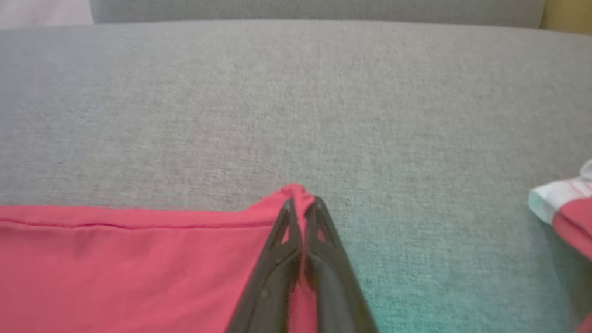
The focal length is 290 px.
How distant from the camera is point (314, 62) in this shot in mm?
179

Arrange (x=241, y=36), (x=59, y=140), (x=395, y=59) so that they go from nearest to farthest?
1. (x=59, y=140)
2. (x=395, y=59)
3. (x=241, y=36)

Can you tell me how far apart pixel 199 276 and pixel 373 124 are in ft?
0.352

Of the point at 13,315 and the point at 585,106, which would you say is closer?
the point at 13,315

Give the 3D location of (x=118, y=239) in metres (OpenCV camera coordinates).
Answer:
(-0.072, 0.030, 0.115)

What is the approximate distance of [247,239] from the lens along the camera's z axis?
0.112 meters

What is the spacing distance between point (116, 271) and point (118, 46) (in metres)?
0.160

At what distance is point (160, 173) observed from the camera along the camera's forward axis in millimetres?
135

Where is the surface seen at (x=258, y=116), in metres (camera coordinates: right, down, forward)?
(-0.020, -0.026, 0.153)

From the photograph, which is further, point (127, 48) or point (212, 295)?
point (127, 48)

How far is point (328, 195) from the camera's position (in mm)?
127

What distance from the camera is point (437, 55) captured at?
18.4 cm

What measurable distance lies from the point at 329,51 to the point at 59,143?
0.527 ft

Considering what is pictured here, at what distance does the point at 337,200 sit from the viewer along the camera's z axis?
126mm

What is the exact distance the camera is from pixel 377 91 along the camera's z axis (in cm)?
16.2

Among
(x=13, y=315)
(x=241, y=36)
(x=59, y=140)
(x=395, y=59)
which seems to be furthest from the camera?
(x=241, y=36)

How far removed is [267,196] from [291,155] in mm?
25

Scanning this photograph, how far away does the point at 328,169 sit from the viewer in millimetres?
134

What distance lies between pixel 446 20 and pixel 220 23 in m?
0.239

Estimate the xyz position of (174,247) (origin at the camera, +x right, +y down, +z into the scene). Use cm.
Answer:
(-4.8, 3.2, 11.2)

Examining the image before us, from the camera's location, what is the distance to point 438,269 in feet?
0.362

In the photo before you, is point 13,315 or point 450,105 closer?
point 13,315

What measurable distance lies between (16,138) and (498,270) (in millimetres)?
241
